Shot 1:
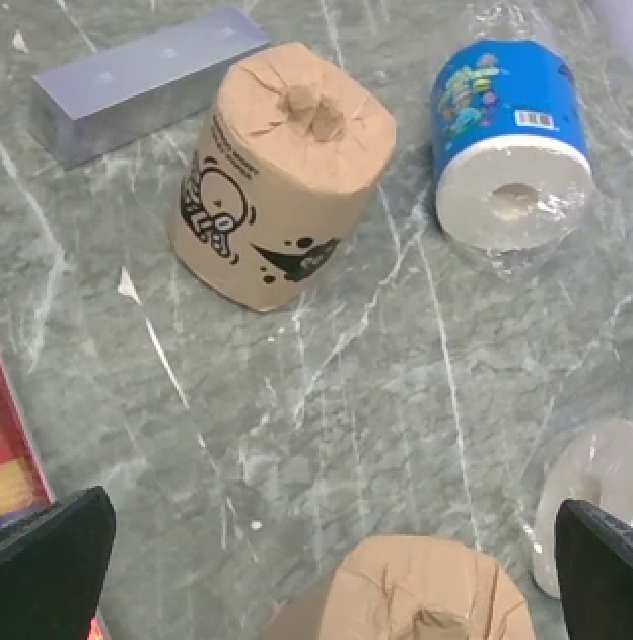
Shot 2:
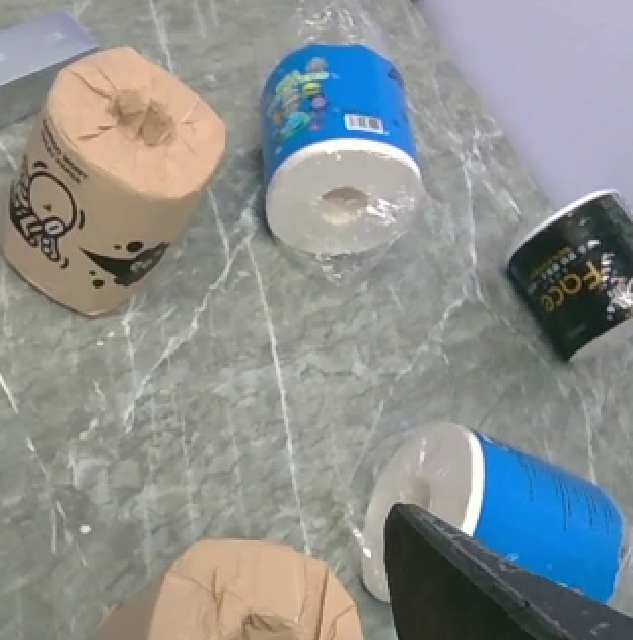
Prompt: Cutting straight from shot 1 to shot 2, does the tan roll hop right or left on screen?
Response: left

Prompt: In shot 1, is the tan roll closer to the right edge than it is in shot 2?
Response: yes

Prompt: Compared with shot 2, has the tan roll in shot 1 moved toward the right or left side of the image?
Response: right

